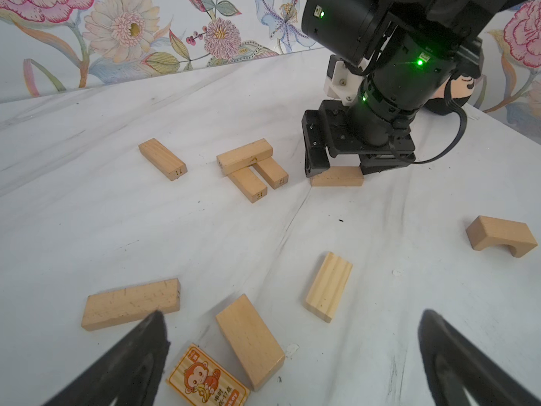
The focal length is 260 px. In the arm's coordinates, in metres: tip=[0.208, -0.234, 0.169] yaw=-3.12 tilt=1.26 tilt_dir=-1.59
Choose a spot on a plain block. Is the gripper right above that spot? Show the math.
Plain block: pixel (255, 346)
Spot straight below the gripper: (270, 398)
Gap right in the picture ~ -0.015 m
Gap up in the picture ~ 0.027 m
Picture right, in the arm's axes = (cos(yaw), sin(yaw)) = (cos(-3.12), sin(-3.12)) = (-1.000, -0.022)
Picture up, in the arm's axes = (-sin(yaw), cos(yaw)) = (0.022, -1.000)
Move = gap right * picture right + gap up * picture up = -0.015 * (-1.000, -0.022) + 0.027 * (0.022, -1.000) = (0.016, -0.027) m
Goal = tip + move = (0.208, -0.234) + (0.016, -0.027) = (0.224, -0.261) m
Distance to move = sqrt(0.016**2 + (-0.027)**2) = 0.031 m
Lined up (within 0.02 m)? 0.031 >= 0.02, so no
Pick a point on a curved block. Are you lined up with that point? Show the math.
Curved block: pixel (489, 231)
Spot straight below the gripper: (270, 398)
Gap right in the picture ~ 0.250 m
Gap up in the picture ~ 0.141 m
Picture right, in the arm's axes = (cos(yaw), sin(yaw)) = (cos(-3.12), sin(-3.12)) = (-1.000, -0.022)
Picture up, in the arm's axes = (-sin(yaw), cos(yaw)) = (0.022, -1.000)
Move = gap right * picture right + gap up * picture up = 0.250 * (-1.000, -0.022) + 0.141 * (0.022, -1.000) = (-0.247, -0.146) m
Goal = tip + move = (0.208, -0.234) + (-0.247, -0.146) = (-0.039, -0.380) m
Distance to move = sqrt((-0.247)**2 + (-0.146)**2) = 0.287 m
Lined up (within 0.02 m)? 0.287 >= 0.02, so no
